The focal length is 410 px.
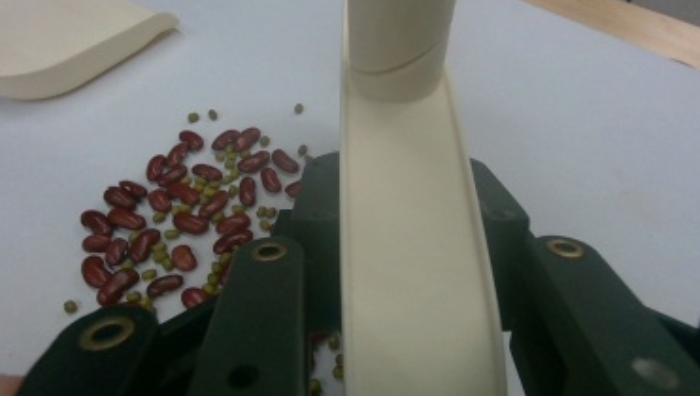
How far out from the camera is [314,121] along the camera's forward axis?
8.51 inches

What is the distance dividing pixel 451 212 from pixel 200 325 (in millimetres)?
48

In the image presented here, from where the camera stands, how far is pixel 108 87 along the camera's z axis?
0.23 meters

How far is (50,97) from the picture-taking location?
0.22 m

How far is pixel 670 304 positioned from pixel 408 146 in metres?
0.15

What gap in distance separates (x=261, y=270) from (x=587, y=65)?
266 mm

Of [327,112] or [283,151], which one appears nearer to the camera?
[283,151]

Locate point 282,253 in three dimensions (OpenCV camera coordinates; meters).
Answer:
(-0.012, 0.010, 0.075)

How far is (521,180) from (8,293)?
0.22 metres

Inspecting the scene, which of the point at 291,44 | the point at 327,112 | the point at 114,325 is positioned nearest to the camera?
the point at 114,325

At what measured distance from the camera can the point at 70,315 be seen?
0.508 feet

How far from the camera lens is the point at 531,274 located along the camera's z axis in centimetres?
7.1

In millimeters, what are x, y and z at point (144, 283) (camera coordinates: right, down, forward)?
(-80, 34, 162)

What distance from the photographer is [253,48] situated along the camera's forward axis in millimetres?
252

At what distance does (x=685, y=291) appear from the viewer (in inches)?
6.51

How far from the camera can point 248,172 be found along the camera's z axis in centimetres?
19.5

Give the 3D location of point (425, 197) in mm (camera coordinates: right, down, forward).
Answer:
(14, 0, 76)

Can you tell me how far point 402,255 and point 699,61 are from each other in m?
0.35

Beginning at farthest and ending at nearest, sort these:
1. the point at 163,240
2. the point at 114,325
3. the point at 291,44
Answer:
the point at 291,44
the point at 163,240
the point at 114,325

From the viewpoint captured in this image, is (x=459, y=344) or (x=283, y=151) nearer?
(x=459, y=344)

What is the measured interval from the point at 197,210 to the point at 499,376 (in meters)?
0.15

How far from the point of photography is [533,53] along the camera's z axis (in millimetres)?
258

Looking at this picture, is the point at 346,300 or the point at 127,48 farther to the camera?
the point at 127,48
